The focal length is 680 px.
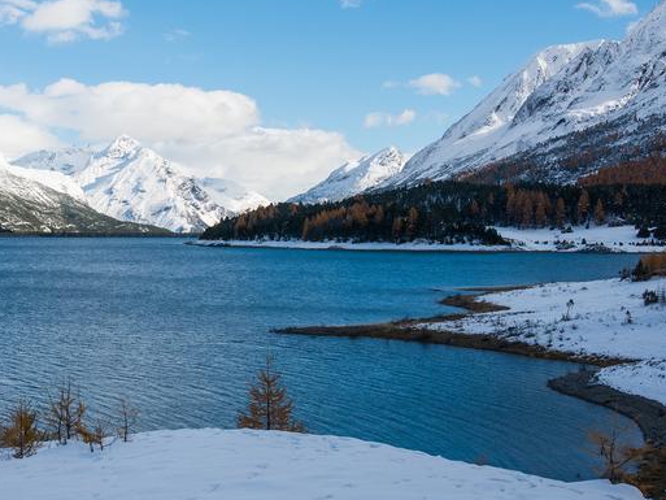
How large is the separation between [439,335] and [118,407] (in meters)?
30.9

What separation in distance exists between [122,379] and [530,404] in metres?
24.1

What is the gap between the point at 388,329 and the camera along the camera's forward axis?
62212 millimetres

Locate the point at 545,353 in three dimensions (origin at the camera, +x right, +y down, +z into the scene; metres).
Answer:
(14.95, 7.59, 52.81)

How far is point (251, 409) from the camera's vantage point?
32.6 meters

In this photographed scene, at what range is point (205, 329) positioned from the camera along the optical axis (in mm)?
62244

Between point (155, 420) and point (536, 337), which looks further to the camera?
point (536, 337)

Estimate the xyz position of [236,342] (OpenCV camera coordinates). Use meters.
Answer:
(-8.19, 7.78, 56.48)

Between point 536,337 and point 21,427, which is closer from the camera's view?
point 21,427

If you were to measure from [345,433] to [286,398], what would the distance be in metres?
5.85

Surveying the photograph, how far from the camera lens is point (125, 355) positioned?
49567 mm

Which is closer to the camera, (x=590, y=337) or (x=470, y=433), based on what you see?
(x=470, y=433)

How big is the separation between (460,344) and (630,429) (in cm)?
2210

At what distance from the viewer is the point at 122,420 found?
33.8 meters

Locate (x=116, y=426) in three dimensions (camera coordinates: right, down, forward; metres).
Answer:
(-10.86, 8.89, 32.48)

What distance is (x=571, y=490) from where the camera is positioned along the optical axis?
16.3 meters

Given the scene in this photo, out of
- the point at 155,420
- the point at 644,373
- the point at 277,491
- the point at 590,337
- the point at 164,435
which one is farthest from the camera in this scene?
the point at 590,337

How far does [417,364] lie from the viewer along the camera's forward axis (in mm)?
49515

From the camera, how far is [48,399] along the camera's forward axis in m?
36.5

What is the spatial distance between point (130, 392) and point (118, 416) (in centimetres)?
480

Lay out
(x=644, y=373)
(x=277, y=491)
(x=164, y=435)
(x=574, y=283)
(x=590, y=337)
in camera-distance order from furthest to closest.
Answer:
(x=574, y=283) > (x=590, y=337) > (x=644, y=373) > (x=164, y=435) > (x=277, y=491)

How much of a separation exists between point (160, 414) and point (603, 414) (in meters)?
22.6

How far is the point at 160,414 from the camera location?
115 ft
